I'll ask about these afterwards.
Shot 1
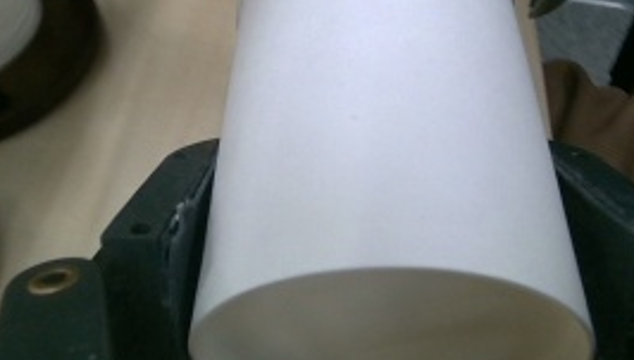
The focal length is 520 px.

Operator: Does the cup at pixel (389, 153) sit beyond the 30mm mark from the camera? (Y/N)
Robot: Y.
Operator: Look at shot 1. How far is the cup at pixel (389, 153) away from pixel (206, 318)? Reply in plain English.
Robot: About 29mm apart.
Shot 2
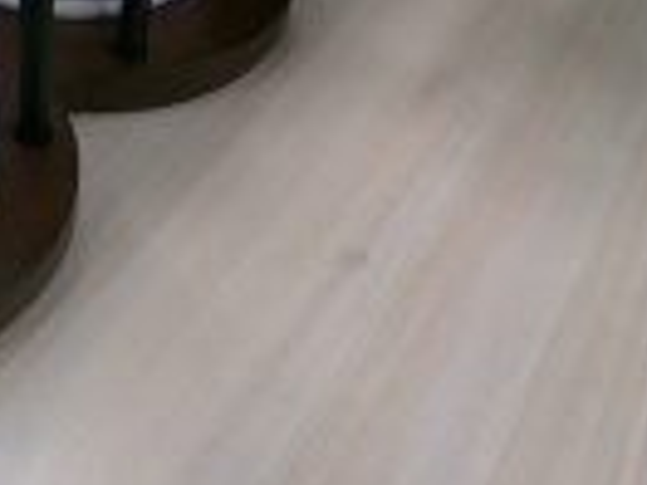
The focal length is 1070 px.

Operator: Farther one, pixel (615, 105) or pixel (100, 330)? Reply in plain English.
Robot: Pixel (615, 105) is the more distant one.
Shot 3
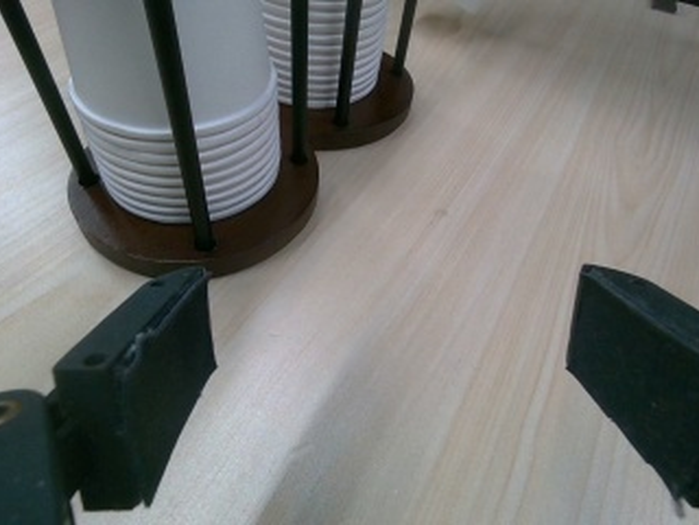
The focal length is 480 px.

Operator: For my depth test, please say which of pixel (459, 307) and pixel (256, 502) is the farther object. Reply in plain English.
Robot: The more distant is pixel (459, 307).
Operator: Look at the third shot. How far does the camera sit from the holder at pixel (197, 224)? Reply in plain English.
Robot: Somewhere near 171mm.
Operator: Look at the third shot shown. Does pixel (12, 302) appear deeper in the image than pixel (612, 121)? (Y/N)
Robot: N.
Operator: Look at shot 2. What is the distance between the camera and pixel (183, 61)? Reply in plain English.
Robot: Roughly 246mm from the viewpoint.
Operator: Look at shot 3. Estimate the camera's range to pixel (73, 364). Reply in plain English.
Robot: Somewhere near 64mm.
